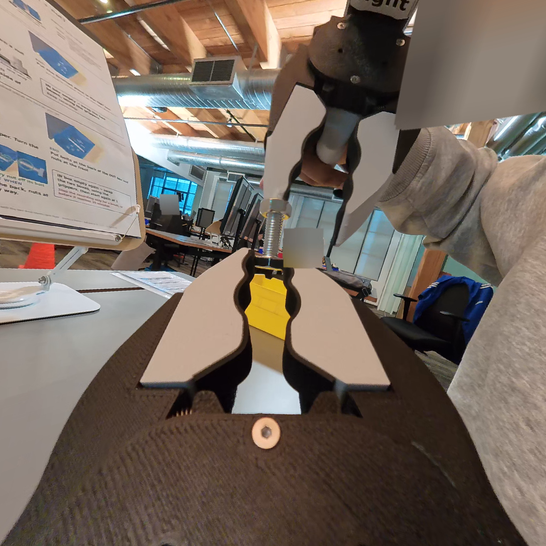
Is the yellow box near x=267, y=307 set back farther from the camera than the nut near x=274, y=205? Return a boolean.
true
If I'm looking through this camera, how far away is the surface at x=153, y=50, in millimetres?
That's 3805 millimetres.
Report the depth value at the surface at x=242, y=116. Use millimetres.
Roughly 4763 millimetres.
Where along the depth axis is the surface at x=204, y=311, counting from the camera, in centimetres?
Looks like 9 centimetres.
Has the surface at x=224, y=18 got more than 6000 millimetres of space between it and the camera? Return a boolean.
false
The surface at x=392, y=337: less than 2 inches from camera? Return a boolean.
false
